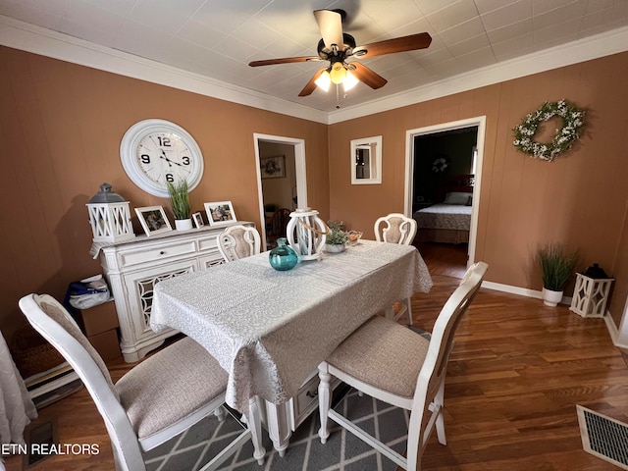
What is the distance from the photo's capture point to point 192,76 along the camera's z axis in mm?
2465

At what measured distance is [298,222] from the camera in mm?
1480

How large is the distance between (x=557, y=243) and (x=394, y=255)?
212 centimetres

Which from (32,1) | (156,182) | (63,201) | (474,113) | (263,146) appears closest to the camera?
(32,1)

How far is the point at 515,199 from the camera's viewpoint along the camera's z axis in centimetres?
267

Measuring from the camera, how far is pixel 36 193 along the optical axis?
1780mm

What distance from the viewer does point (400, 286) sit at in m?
1.72

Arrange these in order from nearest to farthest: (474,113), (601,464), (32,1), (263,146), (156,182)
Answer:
1. (601,464)
2. (32,1)
3. (156,182)
4. (474,113)
5. (263,146)

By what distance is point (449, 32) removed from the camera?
193 centimetres

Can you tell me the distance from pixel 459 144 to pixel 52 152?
6955 millimetres

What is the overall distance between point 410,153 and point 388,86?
887 mm

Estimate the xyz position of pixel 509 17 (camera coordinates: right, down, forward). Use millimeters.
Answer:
(1434, -1600, 1765)

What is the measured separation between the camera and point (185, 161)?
250 cm

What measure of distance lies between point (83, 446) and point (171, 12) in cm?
267

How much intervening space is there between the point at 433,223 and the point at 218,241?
4.13 meters

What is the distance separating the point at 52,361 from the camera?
5.41 feet

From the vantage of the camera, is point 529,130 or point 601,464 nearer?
point 601,464

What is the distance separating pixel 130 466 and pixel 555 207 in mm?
3665

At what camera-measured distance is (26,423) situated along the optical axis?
1.38m

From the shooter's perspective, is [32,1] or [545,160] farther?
[545,160]

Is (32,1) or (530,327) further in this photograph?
(530,327)

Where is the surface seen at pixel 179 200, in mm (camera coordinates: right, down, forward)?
(-1294, -334, 2311)

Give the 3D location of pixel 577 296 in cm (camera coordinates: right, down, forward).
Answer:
(255, 59, 233)
